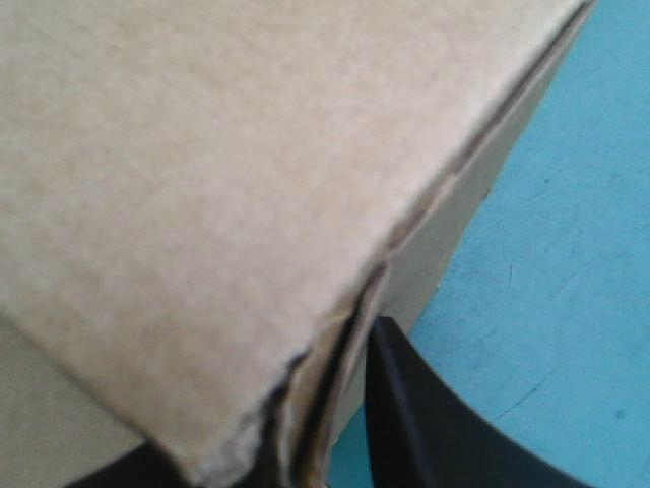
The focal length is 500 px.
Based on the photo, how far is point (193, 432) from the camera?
7.1 cm

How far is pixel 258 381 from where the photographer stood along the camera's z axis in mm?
77

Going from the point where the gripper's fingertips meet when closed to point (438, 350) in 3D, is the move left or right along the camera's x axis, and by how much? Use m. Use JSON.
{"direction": "right", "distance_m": 0.054}

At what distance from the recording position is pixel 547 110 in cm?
28.4

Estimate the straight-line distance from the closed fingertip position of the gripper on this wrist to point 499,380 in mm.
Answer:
149

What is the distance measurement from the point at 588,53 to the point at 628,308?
14.8 centimetres

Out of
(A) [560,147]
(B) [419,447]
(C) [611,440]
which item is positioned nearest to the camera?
(B) [419,447]

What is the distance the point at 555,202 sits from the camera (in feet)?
0.873

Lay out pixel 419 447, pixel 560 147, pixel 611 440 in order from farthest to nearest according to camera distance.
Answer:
pixel 560 147 > pixel 611 440 > pixel 419 447

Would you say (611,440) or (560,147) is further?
(560,147)

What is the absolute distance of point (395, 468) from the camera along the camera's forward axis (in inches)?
3.17

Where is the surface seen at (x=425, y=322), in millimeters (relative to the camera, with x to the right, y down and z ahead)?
(50, 51, 250)

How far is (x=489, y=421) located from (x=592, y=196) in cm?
12.8

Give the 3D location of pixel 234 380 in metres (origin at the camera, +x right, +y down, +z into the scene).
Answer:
(-0.014, 0.025, 0.077)

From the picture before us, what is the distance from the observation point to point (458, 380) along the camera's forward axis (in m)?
0.240

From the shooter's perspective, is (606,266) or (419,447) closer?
(419,447)

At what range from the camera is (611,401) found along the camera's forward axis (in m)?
0.233

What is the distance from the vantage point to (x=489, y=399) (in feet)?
0.776

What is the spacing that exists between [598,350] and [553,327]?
0.022 meters

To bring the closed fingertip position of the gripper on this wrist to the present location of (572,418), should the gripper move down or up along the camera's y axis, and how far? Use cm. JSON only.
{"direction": "down", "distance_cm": 5.8}

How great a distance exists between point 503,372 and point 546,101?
152 mm

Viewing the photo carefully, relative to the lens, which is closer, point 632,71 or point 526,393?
point 526,393

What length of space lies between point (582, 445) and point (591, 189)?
0.415ft

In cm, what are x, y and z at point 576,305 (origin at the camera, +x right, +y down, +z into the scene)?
(12.4, 4.2, 24.8)

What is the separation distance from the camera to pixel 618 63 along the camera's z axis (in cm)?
29.1

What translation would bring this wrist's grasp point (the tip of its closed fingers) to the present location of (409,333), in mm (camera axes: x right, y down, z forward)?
(41, 24, 127)

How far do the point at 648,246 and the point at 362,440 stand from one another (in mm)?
172
